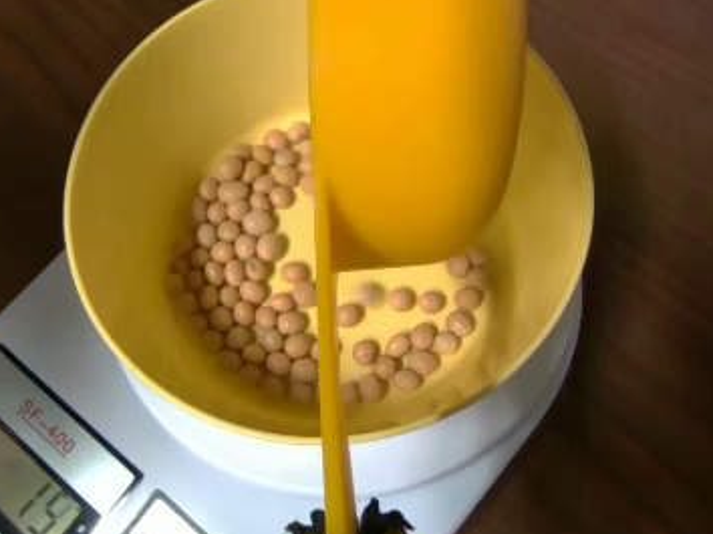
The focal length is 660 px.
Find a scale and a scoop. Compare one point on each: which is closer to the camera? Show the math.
Scale: pixel (97, 508), depth ~ 19.1 cm
Scoop: pixel (419, 45), depth ~ 10.1 cm
Comparison: 10.1 < 19.1
Closer to the camera: scoop
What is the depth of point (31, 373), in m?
0.203
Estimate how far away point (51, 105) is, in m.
0.257
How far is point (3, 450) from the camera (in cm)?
19.9
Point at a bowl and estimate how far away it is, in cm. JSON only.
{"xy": [204, 87], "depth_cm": 17.5}
